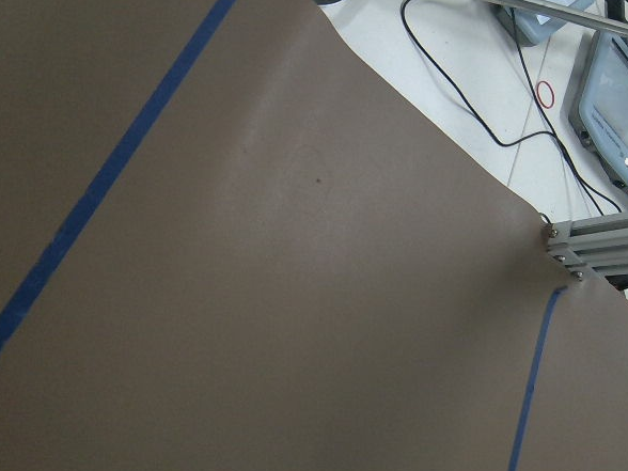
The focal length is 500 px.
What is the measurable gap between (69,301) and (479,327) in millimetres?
322

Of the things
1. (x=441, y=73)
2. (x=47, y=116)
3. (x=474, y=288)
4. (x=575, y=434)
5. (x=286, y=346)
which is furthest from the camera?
(x=441, y=73)

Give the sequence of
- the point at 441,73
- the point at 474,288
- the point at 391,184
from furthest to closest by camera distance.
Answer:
1. the point at 441,73
2. the point at 474,288
3. the point at 391,184

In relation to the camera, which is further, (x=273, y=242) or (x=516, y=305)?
(x=516, y=305)

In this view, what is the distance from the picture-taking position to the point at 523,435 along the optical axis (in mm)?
436

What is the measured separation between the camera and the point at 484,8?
26.77 inches

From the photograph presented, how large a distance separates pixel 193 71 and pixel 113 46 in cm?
4.9

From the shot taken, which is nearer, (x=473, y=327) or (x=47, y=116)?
(x=47, y=116)

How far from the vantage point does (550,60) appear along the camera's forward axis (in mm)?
746

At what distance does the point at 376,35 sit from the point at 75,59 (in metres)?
0.368

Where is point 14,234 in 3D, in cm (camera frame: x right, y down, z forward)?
(-15.6, -0.1, 25.9)

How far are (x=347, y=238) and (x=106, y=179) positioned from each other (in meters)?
0.171

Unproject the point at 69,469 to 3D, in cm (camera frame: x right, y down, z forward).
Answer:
(-12.6, 12.1, 25.6)

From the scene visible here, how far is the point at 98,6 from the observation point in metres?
0.300

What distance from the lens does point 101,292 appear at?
0.277 meters

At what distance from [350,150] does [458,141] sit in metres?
0.277

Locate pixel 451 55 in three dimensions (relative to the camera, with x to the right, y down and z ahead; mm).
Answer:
(173, -228, 628)

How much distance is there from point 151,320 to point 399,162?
0.233 m

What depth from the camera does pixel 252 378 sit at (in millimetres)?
315

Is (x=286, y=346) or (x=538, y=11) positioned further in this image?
(x=538, y=11)

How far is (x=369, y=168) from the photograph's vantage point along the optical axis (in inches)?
15.43

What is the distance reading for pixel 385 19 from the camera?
1.888 ft

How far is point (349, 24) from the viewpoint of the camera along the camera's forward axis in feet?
1.793
